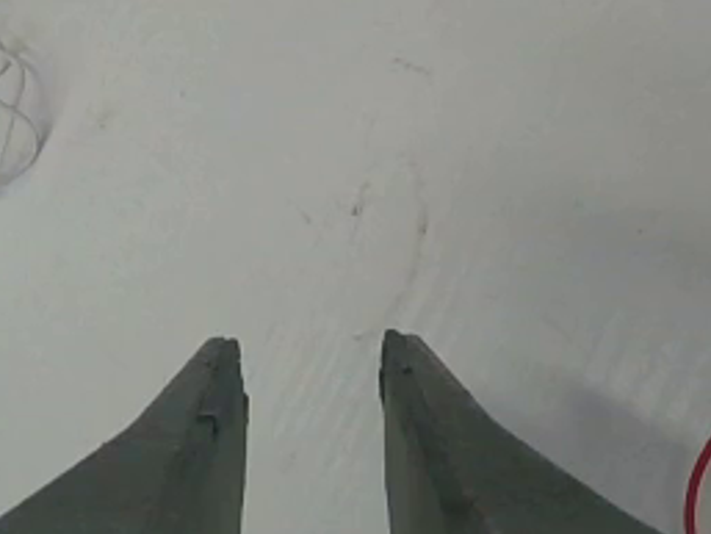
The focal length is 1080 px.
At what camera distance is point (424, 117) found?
0.250 m

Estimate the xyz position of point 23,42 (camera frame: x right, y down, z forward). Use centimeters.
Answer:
(-9.3, -6.3, 29.7)

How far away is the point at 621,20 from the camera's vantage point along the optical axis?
239 millimetres

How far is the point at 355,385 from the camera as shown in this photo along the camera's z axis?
243mm

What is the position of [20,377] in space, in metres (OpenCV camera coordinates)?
(-0.086, 0.028, 0.275)

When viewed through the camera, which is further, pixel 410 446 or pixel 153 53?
pixel 153 53

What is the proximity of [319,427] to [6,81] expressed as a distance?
135 millimetres

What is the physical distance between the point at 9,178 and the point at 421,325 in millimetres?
124

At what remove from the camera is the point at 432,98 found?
0.823 ft

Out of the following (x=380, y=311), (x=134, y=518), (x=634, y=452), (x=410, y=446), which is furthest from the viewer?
(x=380, y=311)

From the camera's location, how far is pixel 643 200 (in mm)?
230

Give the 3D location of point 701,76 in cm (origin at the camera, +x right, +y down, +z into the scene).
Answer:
(7.4, -4.1, 23.1)

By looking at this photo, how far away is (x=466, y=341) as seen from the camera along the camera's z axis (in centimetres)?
23.7

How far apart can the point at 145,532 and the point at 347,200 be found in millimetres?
175

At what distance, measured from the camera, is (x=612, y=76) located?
0.778ft

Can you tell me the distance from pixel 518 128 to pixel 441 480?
15.8cm

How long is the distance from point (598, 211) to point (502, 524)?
0.157m

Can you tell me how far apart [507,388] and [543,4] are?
8.8 cm

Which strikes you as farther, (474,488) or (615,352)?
(615,352)

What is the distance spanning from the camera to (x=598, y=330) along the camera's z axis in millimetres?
227

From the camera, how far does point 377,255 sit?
248 millimetres

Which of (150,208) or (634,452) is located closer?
(634,452)

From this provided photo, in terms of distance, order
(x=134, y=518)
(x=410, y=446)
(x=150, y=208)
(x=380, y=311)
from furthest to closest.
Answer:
(x=150, y=208) > (x=380, y=311) > (x=410, y=446) > (x=134, y=518)
